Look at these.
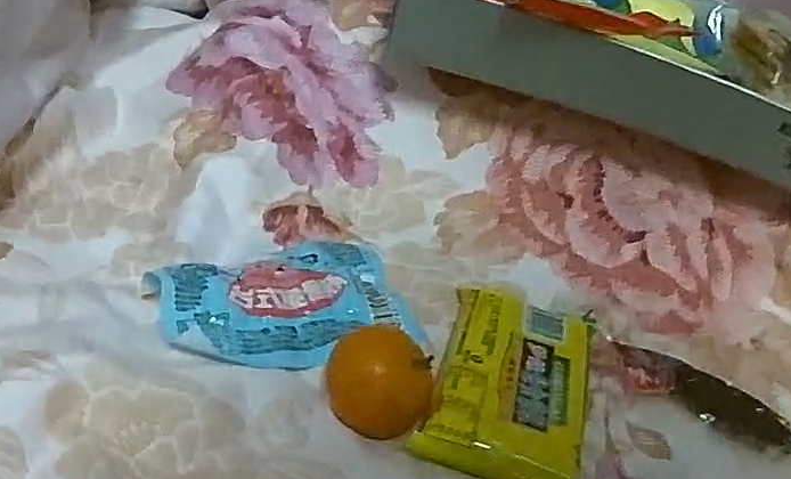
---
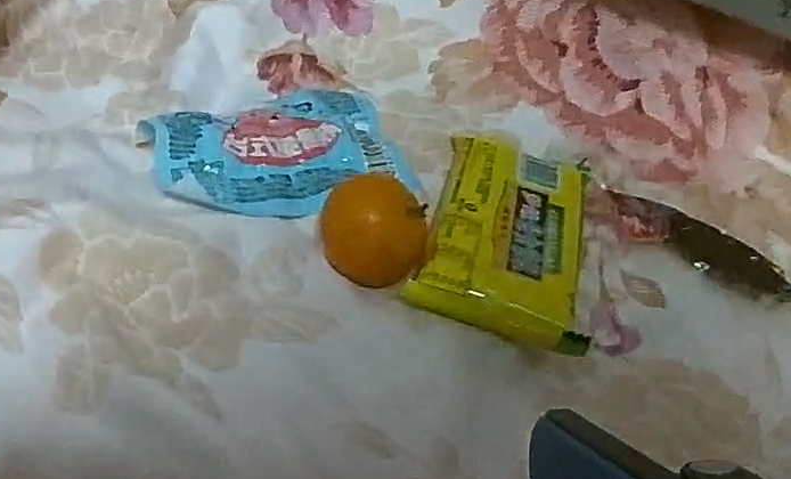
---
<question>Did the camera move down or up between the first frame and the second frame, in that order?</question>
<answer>down</answer>
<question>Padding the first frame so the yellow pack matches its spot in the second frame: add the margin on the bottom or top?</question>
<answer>bottom</answer>
